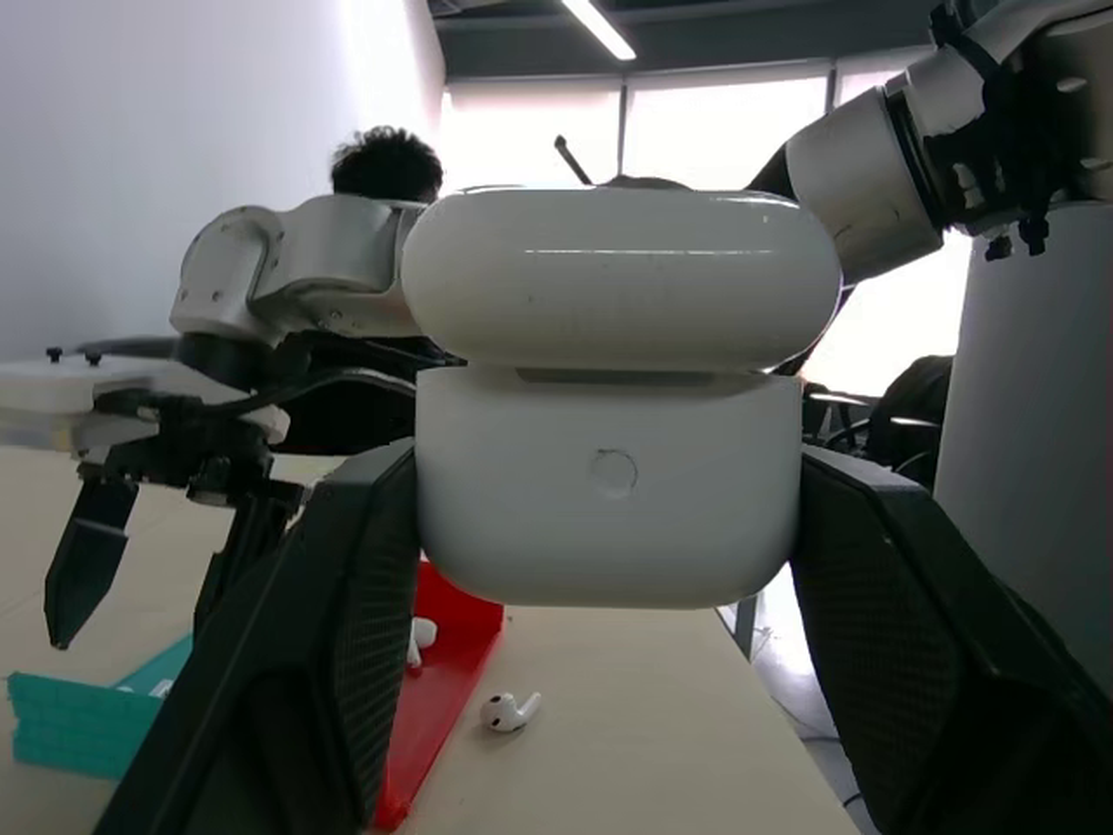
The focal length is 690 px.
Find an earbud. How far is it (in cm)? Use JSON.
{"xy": [499, 712], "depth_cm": 33.7}
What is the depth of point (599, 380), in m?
0.087
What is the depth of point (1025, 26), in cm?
23.8
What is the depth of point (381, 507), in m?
0.077
